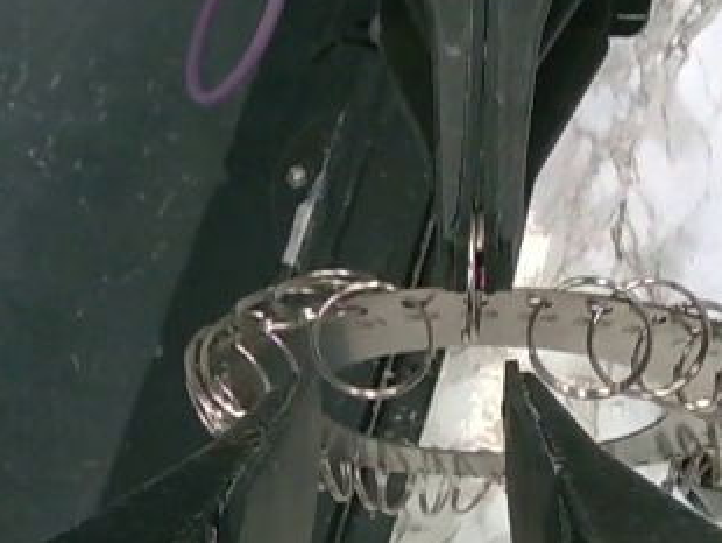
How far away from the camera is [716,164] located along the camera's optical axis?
1.415 ft

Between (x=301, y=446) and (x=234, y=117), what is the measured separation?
0.428 metres

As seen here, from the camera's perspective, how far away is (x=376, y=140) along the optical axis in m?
0.496

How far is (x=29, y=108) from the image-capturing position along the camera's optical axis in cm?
58.5

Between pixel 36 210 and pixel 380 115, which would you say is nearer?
pixel 380 115

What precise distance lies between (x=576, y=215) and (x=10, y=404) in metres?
0.320

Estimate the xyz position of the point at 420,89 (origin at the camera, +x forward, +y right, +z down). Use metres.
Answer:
(0.190, 0.013, -0.038)

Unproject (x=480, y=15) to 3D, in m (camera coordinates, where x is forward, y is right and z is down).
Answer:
(0.151, 0.020, -0.043)

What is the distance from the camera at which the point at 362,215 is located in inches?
19.10

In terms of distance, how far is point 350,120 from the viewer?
50.7 cm

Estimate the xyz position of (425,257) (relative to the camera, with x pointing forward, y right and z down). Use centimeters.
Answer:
(46.8, 3.3, -0.7)

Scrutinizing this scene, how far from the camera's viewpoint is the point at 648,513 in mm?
86

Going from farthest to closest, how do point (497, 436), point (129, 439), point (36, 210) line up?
point (36, 210) → point (129, 439) → point (497, 436)

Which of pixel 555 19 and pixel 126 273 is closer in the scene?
pixel 555 19

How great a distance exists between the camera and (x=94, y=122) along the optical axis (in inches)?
22.20

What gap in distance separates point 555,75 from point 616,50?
305mm

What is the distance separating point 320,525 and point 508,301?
305 millimetres

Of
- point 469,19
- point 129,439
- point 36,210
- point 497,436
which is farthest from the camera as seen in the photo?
point 36,210

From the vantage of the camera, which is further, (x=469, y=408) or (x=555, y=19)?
(x=469, y=408)

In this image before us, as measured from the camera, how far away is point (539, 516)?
0.312ft

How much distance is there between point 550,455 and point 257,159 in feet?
1.405

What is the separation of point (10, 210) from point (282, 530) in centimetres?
49.7

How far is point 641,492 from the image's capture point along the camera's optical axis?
0.301ft
